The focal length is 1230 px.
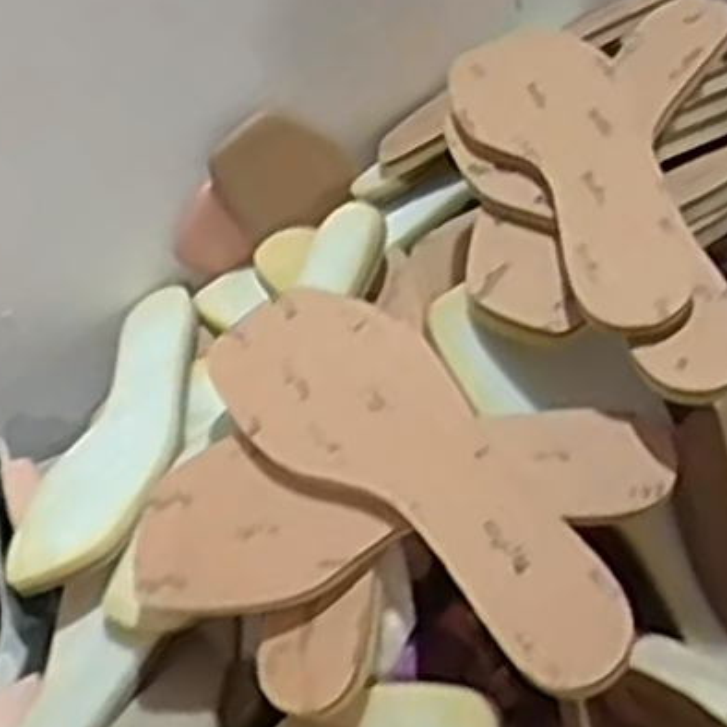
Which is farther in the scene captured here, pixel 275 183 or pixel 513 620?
pixel 275 183

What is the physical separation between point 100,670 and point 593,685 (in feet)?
0.833

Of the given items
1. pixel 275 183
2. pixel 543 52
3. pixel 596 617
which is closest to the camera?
pixel 596 617

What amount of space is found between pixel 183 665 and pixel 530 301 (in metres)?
0.245

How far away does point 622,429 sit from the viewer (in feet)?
1.773

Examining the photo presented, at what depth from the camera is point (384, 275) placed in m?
0.643

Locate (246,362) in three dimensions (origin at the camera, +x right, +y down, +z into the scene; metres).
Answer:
(-0.056, -0.001, 0.596)

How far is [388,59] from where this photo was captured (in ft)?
2.639

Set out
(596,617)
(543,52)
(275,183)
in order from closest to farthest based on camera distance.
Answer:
(596,617), (543,52), (275,183)

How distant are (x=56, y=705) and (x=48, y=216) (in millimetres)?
285

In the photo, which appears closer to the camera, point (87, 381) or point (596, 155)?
point (596, 155)

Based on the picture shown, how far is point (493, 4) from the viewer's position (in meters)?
0.824

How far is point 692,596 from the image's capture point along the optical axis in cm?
57.3

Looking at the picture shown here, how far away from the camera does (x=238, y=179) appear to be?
30.98 inches

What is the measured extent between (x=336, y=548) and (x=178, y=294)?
0.995ft

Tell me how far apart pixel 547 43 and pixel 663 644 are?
318 mm

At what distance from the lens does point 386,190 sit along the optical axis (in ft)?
2.619

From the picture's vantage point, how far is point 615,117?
0.598m

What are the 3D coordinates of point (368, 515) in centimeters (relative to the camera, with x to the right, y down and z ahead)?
(0.2, 6.7, 54.9)

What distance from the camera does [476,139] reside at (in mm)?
623

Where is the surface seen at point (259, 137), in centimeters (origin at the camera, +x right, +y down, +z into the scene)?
(-6.6, -14.3, 77.6)

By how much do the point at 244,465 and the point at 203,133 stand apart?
26.4cm
